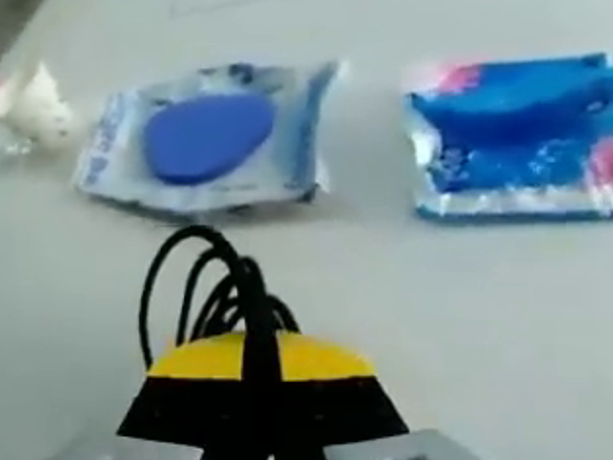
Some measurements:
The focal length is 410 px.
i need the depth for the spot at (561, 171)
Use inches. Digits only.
7.4
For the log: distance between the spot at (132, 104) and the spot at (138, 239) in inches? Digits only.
5.0
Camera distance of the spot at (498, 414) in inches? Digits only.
6.4
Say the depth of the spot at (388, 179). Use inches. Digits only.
9.0
